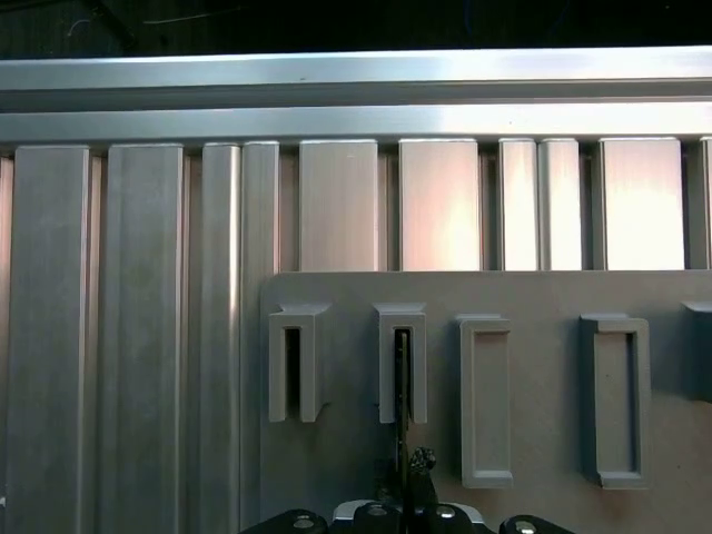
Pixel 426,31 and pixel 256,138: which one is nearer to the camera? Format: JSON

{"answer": "pixel 256,138"}

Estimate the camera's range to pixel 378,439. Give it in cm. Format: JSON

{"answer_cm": 16.5}

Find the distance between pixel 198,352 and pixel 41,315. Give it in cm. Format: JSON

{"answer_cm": 6.6}

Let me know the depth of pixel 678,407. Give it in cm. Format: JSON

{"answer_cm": 16.4}

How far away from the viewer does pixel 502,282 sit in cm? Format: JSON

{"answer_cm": 16.5}

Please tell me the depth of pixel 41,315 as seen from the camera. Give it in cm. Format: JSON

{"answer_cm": 17.6}

